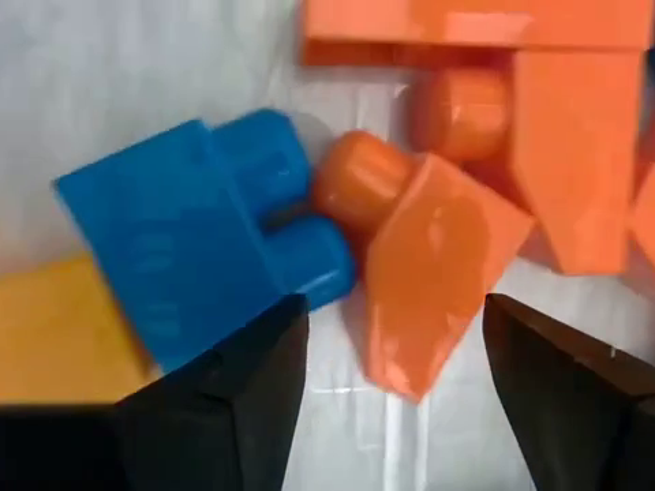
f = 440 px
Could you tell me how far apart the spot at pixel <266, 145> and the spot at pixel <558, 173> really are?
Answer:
8.2 centimetres
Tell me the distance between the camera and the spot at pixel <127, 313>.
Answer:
11.5 centimetres
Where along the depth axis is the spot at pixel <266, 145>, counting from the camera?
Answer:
11.4 centimetres
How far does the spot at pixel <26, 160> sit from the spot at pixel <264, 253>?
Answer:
8.0 centimetres
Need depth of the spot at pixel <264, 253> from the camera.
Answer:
11.7 centimetres
